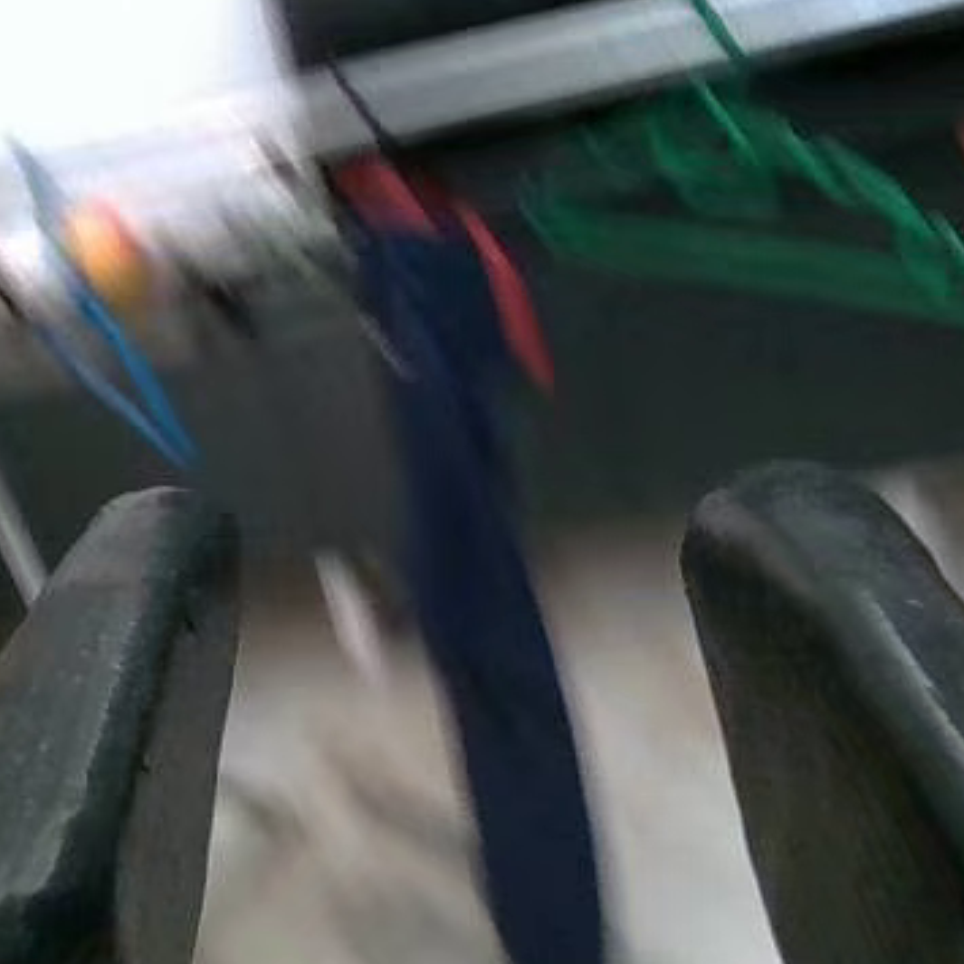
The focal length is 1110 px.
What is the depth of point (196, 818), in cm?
8.0
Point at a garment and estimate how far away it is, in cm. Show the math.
Pixel: (517, 720)
Endpoints: (422, 629), (537, 608)
Size in pixels = √((537 − 422)² + (629 − 608)²) = 117 px
Physical size ≈ 9.4 cm
Depth = focal length × physical size ÷ size in pixels = 1110 × 9.4 ÷ 117 = 89.2 cm
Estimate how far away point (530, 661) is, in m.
0.88
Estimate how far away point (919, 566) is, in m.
0.08
